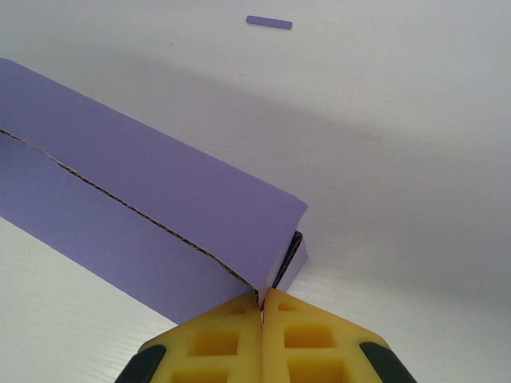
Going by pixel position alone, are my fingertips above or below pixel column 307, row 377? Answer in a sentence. The fingertips appear above pixel column 307, row 377 in the frame.
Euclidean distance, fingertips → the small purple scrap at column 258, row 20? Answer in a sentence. The gap is 21.6 centimetres.
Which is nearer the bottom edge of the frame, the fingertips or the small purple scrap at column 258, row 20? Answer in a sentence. The fingertips are closer to the bottom edge than the small purple scrap at column 258, row 20.
